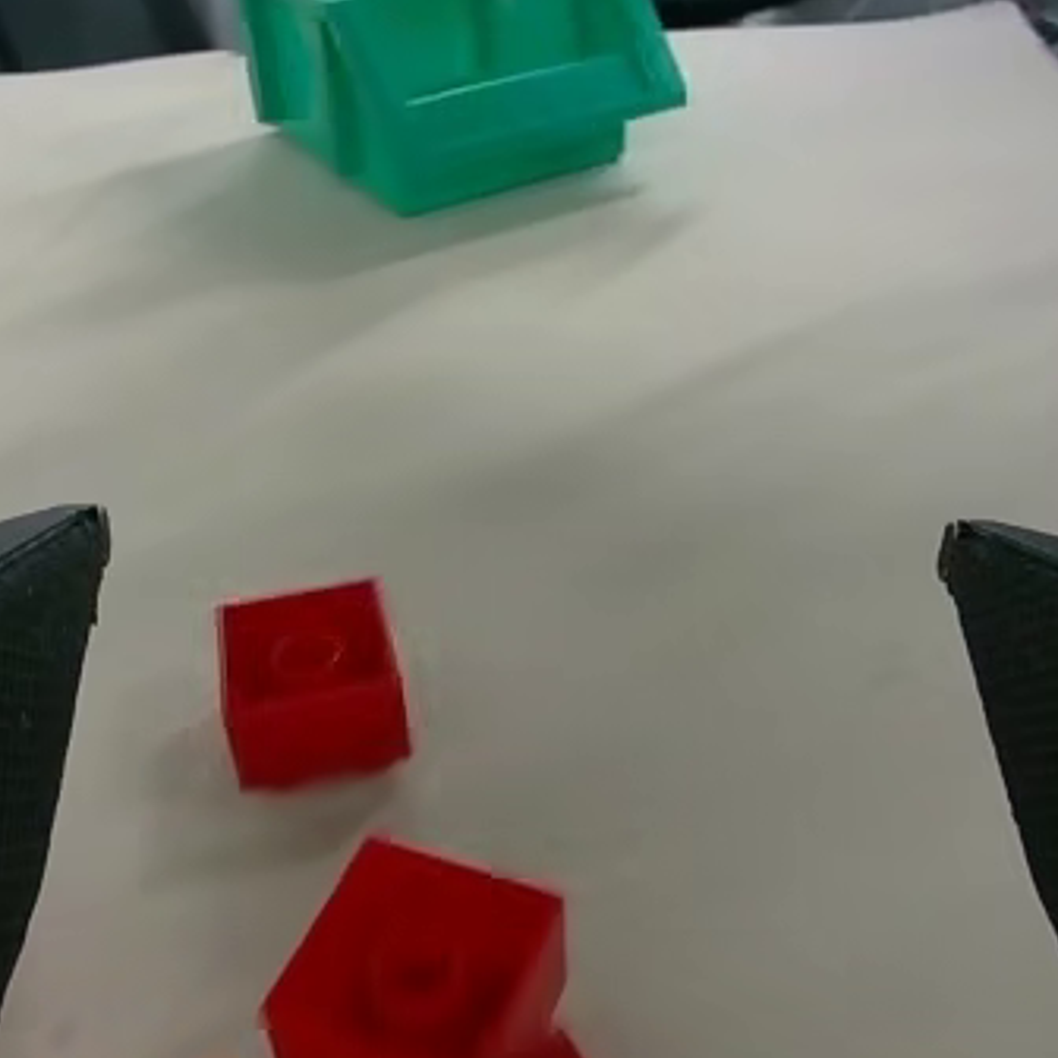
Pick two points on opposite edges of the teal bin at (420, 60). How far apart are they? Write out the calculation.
True size ≈ 18.7 cm
Edge pixels: (255, 99), (650, 6)
Size in pixels = sqrt((650 - 255)^2 + (99 - 6)^2) = 406 px
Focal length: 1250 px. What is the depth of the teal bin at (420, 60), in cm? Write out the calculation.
Distance from the camera = focal length * true size / size in pixels = 1250 * 18.7 / 406 = 57.6 cm
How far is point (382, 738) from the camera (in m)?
0.237
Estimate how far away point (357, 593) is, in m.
0.254
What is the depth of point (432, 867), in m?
0.191
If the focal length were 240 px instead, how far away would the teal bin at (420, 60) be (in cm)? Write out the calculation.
Distance from the camera = focal length * true size / size in pixels = 240 * 18.7 / 406 = 11.1 cm
